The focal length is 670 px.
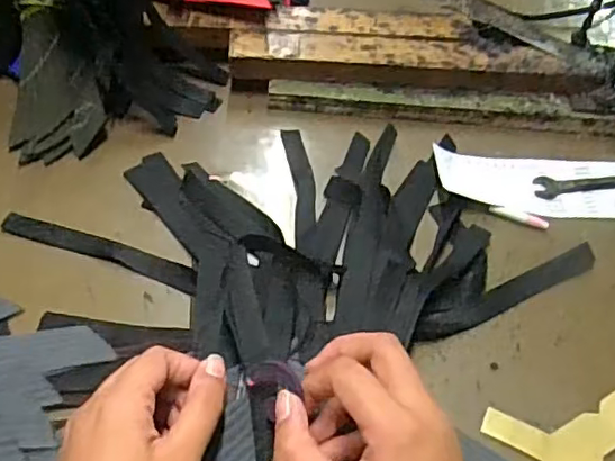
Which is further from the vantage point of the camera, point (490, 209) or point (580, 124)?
point (580, 124)

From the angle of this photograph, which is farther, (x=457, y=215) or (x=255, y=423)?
(x=457, y=215)

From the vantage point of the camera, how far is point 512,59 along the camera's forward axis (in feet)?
1.85

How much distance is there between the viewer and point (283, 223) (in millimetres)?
485

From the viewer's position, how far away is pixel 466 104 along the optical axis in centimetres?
55.9

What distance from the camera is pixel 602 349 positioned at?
43.9 centimetres

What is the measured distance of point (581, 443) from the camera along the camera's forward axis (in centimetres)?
39.3

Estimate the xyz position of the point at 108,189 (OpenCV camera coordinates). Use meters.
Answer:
(-0.149, -0.031, 0.507)

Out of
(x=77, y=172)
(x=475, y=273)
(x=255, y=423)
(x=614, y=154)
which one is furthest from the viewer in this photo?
(x=614, y=154)

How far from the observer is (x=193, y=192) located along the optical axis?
502mm

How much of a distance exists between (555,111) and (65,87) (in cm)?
40.3

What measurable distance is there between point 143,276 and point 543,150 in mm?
342

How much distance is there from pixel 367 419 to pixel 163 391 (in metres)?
0.11

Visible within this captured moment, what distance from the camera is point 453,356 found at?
0.43m

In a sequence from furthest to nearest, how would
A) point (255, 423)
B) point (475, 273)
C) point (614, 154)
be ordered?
1. point (614, 154)
2. point (475, 273)
3. point (255, 423)

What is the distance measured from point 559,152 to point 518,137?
1.47 inches

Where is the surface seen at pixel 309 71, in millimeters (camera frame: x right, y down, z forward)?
(2, -133, 555)

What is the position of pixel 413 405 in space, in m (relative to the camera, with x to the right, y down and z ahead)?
(0.048, 0.079, 0.307)

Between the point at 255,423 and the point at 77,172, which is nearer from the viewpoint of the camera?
the point at 255,423

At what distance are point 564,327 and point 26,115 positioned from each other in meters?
0.43

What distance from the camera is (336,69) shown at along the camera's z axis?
1.820 feet

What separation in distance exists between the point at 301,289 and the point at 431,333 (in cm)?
9.0

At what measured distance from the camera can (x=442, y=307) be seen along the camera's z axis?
0.45 meters
